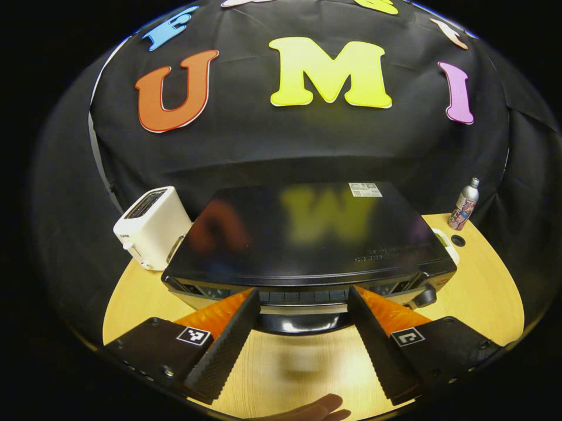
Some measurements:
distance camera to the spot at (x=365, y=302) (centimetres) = 10.5
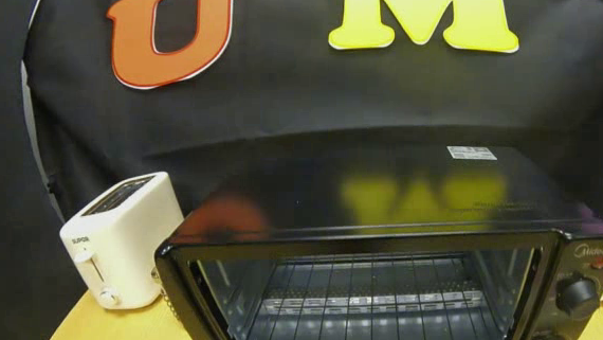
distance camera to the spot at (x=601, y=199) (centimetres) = 49.7
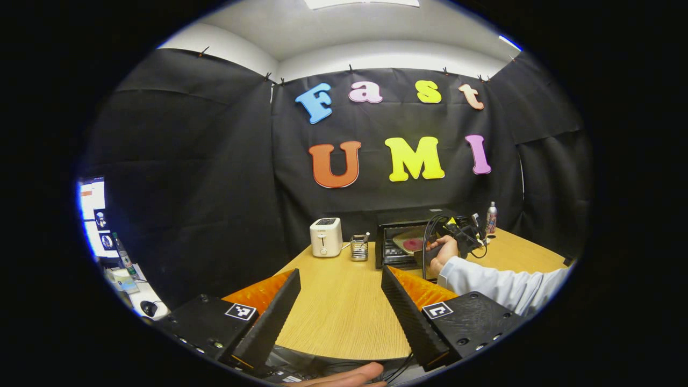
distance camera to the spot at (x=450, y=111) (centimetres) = 80.2
